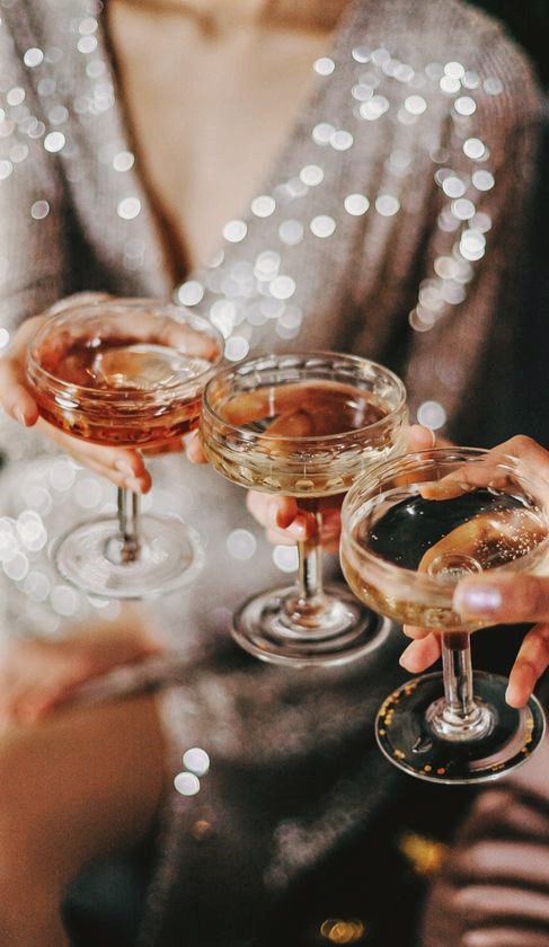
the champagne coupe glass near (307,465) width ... 8.1 cm.
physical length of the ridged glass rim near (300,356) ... 9.4 cm.
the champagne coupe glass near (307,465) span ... 14.2 cm.
